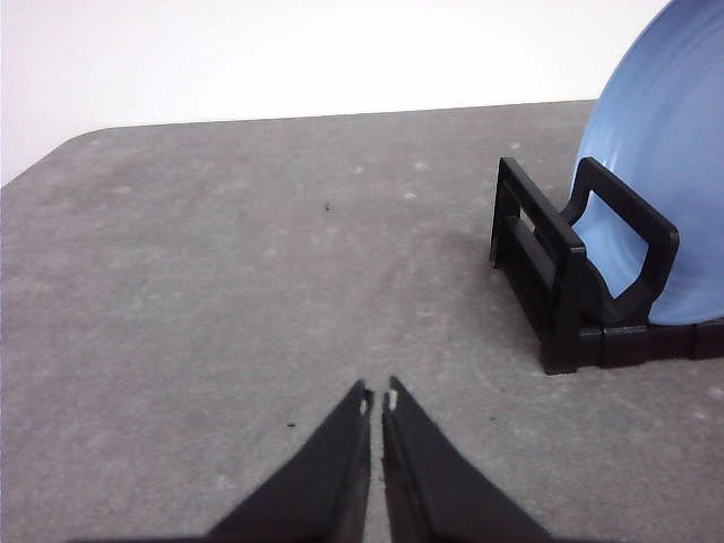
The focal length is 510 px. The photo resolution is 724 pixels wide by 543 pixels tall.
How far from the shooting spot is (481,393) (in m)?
0.271

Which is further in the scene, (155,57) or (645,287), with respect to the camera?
(155,57)

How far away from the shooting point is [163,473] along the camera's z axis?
0.241m

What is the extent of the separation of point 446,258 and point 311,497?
1.037 ft

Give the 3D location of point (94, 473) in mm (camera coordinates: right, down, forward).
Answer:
(-133, 96, 243)

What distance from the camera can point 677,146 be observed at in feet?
1.047

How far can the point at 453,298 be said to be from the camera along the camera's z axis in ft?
1.124

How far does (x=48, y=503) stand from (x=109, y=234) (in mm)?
265

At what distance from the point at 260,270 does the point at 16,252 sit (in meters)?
0.216

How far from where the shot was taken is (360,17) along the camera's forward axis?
63.7 centimetres

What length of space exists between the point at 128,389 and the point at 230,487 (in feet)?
0.313

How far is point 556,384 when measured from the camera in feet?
0.899

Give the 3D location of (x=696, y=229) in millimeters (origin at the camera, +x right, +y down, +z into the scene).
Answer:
(180, -23, 291)

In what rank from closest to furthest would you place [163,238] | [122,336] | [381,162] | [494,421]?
[494,421], [122,336], [163,238], [381,162]

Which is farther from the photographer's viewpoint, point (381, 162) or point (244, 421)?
point (381, 162)

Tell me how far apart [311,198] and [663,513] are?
1.197ft

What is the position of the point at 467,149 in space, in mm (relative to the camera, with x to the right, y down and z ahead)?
(101, -133, 567)

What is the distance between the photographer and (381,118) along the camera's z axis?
0.674 meters

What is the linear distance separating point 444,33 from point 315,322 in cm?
47.8

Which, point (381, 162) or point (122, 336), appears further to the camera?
point (381, 162)

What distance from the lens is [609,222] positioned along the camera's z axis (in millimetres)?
331

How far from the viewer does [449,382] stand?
27.8 cm

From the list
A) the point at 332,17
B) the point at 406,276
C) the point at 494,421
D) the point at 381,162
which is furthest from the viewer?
the point at 332,17
